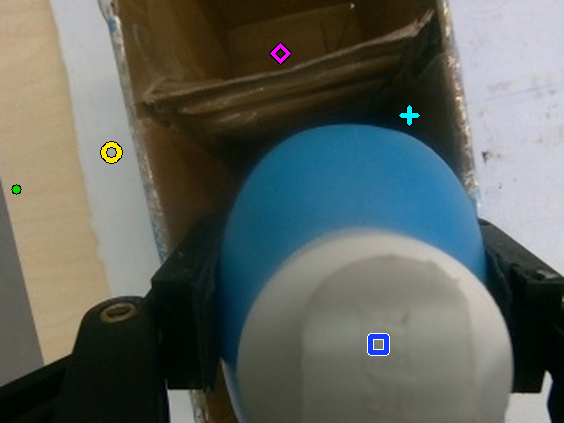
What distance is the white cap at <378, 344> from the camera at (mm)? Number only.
53
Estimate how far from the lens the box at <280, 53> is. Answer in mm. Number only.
281
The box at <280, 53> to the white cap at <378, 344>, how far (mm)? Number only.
265
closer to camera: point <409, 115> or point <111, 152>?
point <409, 115>
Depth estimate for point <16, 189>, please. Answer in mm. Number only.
340
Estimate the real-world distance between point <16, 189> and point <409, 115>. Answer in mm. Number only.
336
